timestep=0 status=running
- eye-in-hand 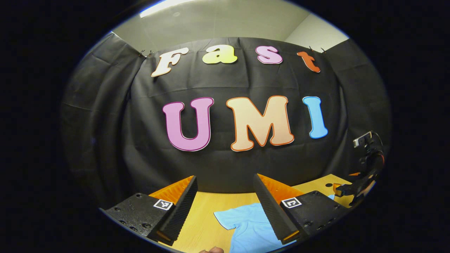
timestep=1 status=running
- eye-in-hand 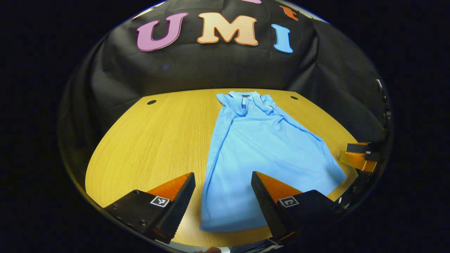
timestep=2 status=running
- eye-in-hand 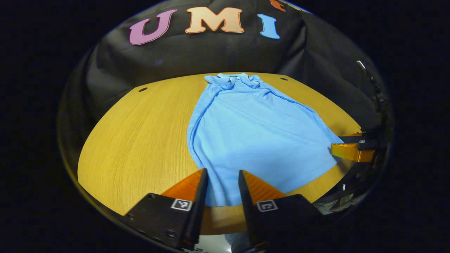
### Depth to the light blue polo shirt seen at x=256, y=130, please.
21 cm.

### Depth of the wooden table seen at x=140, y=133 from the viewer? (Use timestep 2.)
Around 20 cm.

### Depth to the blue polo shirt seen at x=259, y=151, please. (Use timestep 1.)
Maybe 25 cm.

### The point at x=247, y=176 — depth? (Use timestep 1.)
It's 20 cm away.

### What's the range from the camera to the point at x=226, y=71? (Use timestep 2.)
Around 62 cm.

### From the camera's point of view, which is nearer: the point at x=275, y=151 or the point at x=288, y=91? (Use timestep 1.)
The point at x=275, y=151 is the nearer one.

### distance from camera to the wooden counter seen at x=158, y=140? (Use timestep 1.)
I'd say 27 cm.

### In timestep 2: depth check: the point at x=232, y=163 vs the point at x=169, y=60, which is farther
The point at x=169, y=60, it's more distant.

